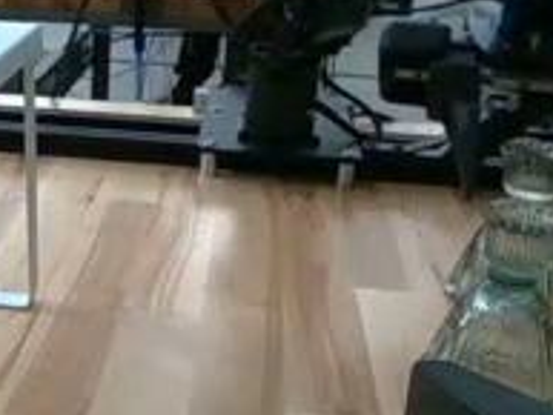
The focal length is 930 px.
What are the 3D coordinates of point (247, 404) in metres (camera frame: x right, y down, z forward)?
(-0.014, 0.092, 0.430)

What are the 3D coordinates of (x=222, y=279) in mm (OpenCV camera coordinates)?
(-34, 43, 556)

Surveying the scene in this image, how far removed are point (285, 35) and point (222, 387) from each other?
34.8 cm

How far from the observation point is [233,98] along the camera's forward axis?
82.6 centimetres

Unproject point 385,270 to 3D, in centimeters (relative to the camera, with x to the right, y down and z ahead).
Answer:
(6.4, 4.0, 59.3)

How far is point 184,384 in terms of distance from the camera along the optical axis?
1.439ft

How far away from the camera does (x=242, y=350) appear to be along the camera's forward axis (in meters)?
0.48

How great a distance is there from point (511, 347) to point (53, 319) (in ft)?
0.74

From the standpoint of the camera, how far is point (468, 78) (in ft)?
1.84

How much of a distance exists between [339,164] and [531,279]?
32.2cm

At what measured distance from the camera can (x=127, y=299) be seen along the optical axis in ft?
1.69

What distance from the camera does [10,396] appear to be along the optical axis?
40.9cm

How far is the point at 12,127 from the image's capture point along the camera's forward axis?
0.75 metres

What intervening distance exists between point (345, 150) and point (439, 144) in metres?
0.08

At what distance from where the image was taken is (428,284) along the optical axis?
582 millimetres

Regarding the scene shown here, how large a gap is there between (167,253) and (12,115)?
0.27m

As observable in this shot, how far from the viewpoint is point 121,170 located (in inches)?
28.35

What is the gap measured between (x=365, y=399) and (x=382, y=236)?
0.702 ft
